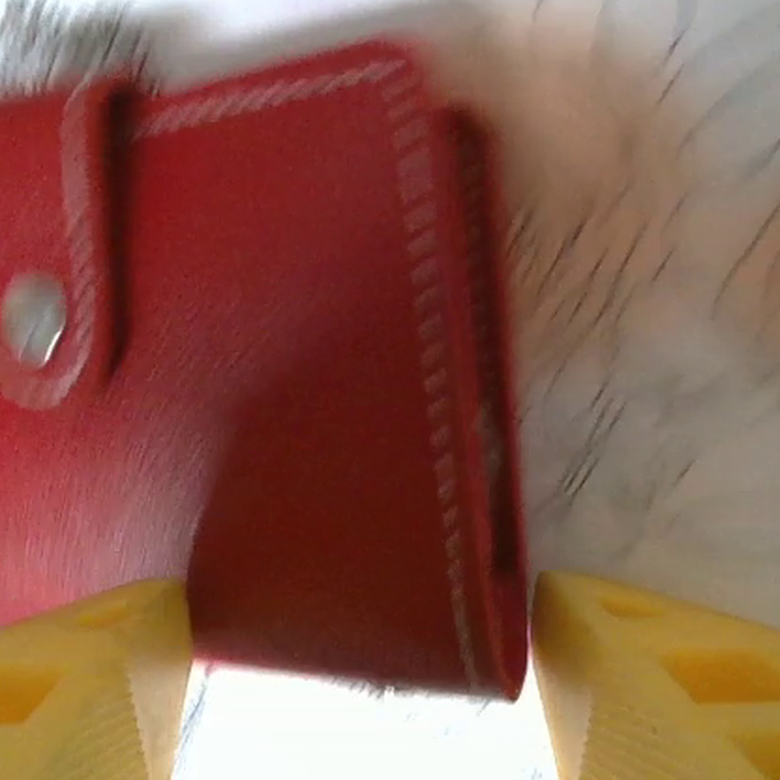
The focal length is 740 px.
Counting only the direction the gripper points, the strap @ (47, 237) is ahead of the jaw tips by 0.02 meters.
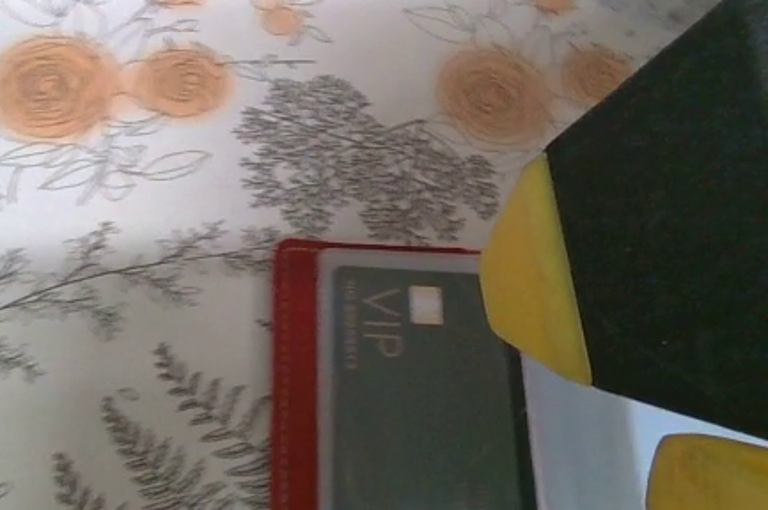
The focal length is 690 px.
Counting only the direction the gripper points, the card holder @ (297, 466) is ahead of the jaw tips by 0.06 meters.
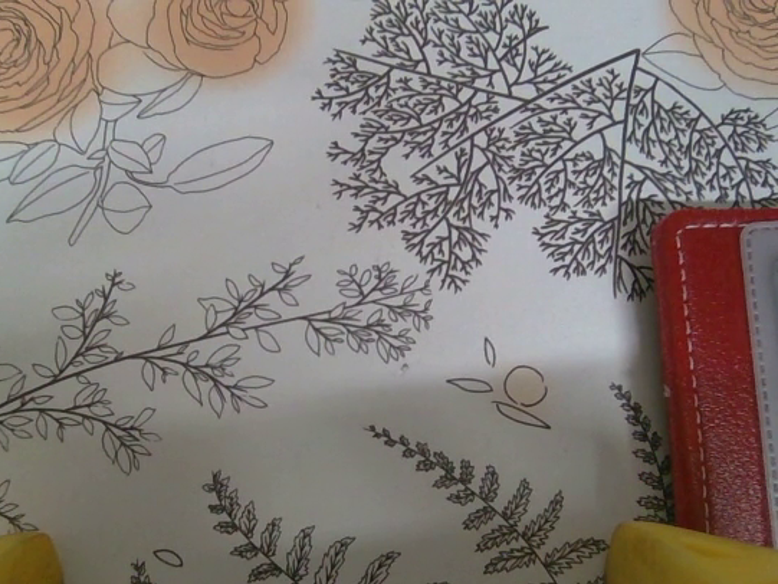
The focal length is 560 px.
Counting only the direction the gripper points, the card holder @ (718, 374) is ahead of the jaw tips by 0.01 meters.
